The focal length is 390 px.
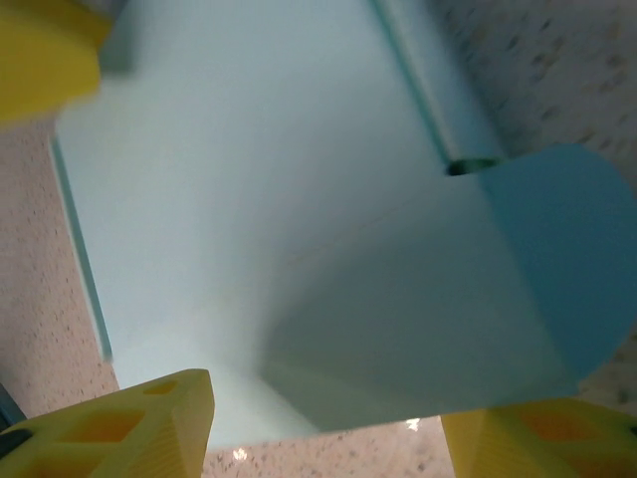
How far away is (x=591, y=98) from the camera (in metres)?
0.088

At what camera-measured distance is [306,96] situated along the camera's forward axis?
9.1cm

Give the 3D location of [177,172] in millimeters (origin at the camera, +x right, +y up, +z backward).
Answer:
(-43, 21, -119)

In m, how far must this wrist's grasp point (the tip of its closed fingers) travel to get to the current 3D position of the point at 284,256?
0.033

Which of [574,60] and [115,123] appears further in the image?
[115,123]

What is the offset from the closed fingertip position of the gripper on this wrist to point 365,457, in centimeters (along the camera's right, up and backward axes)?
(1.4, -3.9, -3.9)

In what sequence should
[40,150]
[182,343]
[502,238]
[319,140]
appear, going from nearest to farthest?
[502,238], [319,140], [182,343], [40,150]

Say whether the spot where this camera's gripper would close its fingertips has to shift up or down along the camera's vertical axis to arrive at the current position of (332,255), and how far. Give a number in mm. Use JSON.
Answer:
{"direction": "up", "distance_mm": 32}

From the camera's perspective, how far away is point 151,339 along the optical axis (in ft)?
0.436

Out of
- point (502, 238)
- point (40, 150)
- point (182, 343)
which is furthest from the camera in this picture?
point (40, 150)

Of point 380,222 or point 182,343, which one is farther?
point 182,343

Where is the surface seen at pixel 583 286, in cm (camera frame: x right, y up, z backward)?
(4.6, -0.8, -6.7)

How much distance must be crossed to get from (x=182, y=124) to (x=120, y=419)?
8.1 cm

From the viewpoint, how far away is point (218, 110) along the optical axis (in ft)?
0.350

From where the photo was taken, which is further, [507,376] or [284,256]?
[284,256]

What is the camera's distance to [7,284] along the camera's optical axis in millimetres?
348

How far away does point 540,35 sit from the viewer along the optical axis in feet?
0.305

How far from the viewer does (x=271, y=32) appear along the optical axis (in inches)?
3.72

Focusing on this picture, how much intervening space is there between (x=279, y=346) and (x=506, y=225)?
2.36 inches

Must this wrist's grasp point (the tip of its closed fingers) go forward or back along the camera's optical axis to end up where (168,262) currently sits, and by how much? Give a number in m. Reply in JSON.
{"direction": "forward", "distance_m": 0.032}

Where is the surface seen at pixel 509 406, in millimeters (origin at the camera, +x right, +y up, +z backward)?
(34, -30, -70)

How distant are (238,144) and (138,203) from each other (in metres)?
0.050

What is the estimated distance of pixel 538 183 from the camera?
71mm

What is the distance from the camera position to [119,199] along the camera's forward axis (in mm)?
138

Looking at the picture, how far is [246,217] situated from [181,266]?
0.033 metres

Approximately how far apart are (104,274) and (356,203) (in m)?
0.114

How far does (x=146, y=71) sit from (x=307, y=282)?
88 mm
